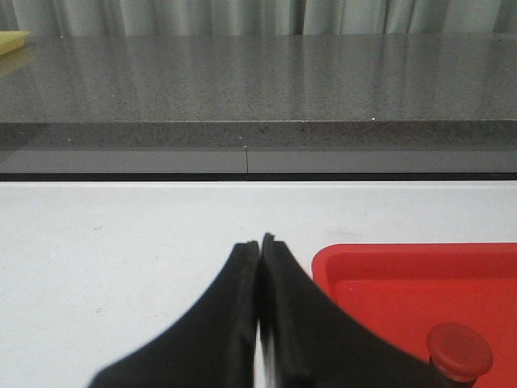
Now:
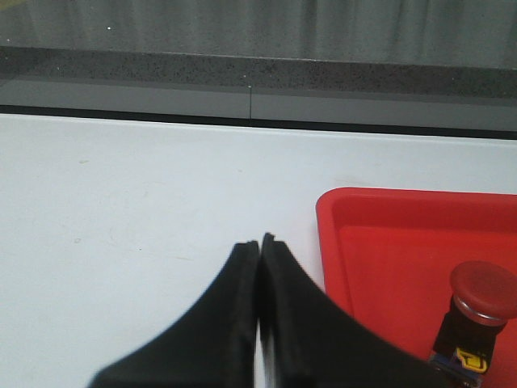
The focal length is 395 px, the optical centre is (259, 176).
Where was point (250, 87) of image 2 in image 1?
[245, 147]
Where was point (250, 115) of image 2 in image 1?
[247, 170]
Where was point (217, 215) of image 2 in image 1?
hidden
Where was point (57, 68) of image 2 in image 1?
[68, 139]
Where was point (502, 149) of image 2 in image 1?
[480, 191]
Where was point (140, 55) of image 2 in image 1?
[145, 125]
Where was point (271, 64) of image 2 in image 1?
[263, 126]
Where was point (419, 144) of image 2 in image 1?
[404, 190]
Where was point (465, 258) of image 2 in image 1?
[448, 305]
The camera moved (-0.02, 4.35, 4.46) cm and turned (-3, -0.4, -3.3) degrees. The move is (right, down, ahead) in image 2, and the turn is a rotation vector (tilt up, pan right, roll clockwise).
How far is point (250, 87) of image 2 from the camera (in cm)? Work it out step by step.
Same point in image 1: (245, 147)
Lens distortion: small
With the camera's turn undone = (245, 147) rotated by (3, 0.4, 3.3) degrees = (250, 125)
Shift in y = 125 - 87 = 38 px
Pixels from centre = 125 - 176 = -51 px
Depth = (focal length * move down - pixels from centre * move ahead) / shift = (395 * 4.35 - (-51) * 4.46) / 38 = (1718.25 - (-227.46)) / 38 = 1945.71 / 38 = 51.2 cm
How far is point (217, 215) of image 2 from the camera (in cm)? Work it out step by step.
Same point in image 1: hidden, so can't triangulate
Estimated depth ≈ 38.6 cm
